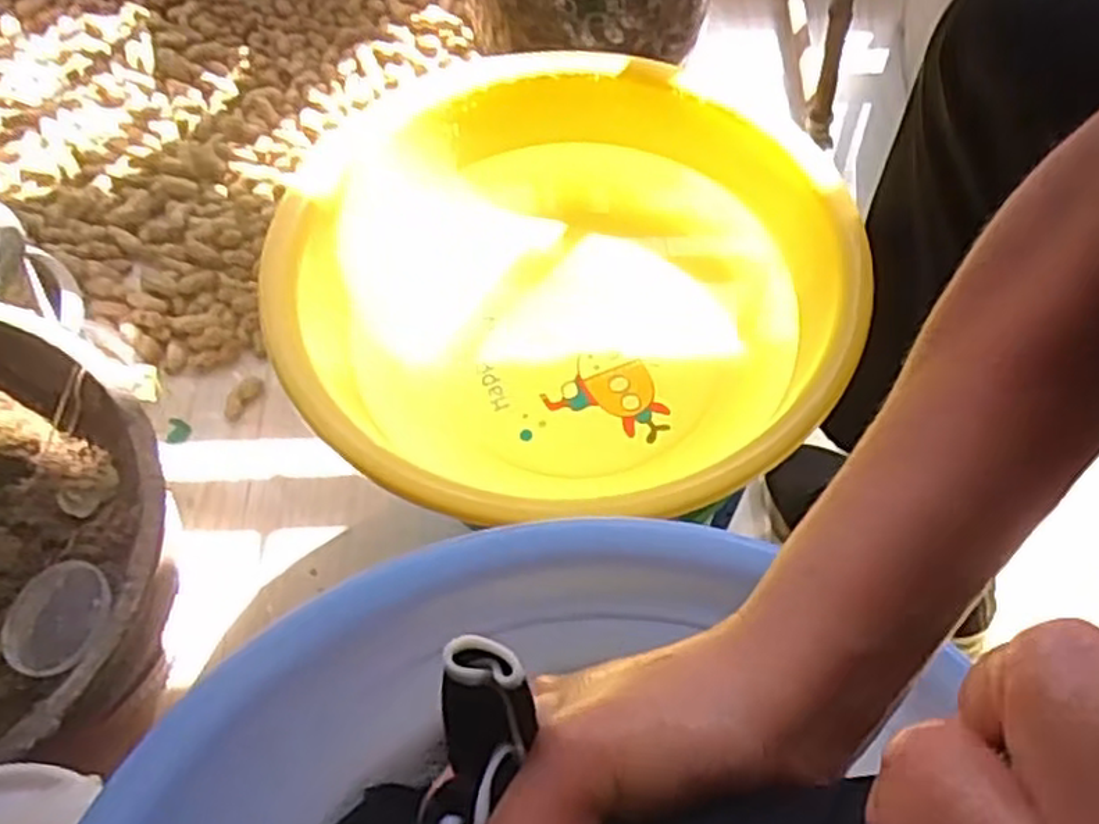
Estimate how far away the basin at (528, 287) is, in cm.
57.2
